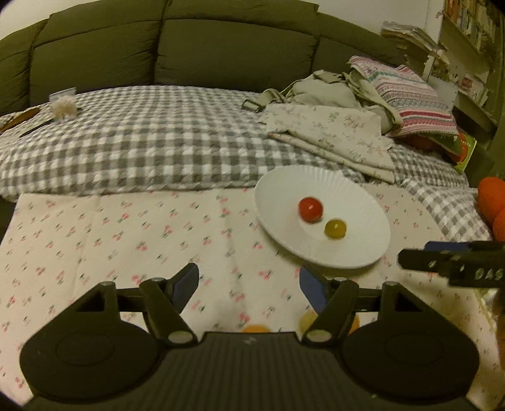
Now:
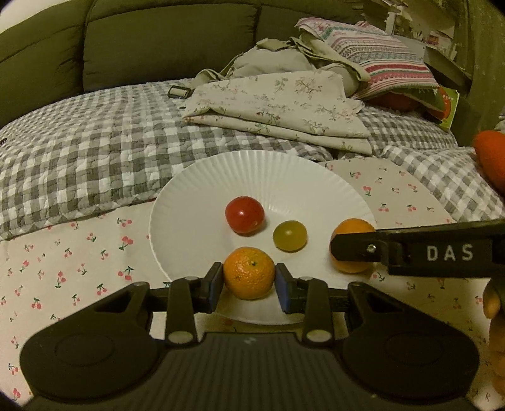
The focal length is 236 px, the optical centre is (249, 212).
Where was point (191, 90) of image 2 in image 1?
[261, 106]
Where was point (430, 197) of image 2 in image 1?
[431, 220]
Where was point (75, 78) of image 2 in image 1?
[148, 69]
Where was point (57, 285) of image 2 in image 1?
[164, 235]
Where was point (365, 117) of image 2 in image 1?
[393, 153]
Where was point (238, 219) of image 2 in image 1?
[306, 211]
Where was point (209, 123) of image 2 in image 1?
[284, 140]
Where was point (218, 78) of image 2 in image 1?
[281, 99]
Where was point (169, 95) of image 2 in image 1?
[243, 107]
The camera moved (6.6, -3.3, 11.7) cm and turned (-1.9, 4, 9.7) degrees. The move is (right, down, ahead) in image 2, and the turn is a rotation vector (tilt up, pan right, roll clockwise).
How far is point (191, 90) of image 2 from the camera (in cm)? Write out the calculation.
Match in image 1: (261, 106)
Lens distortion: too large to triangulate
Depth by eye ≈ 43.6 cm
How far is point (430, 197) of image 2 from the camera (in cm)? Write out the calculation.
Match in image 1: (431, 220)
Lens distortion: too large to triangulate
Depth by eye ≈ 26.0 cm
